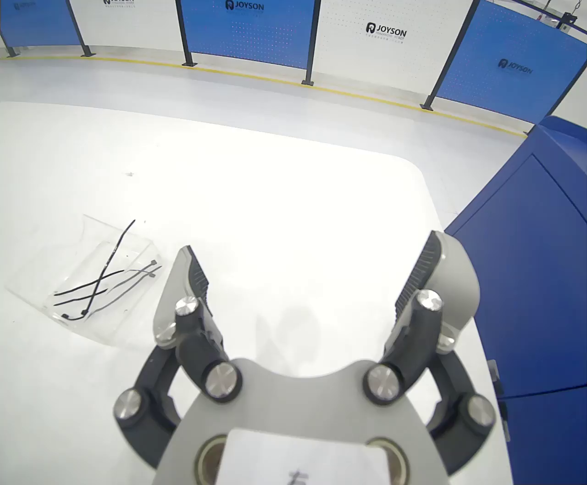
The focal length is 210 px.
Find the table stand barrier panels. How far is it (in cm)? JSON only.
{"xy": [248, 31], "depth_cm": 197.4}
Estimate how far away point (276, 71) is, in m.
2.225
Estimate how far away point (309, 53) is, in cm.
201.4
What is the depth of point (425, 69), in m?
1.942
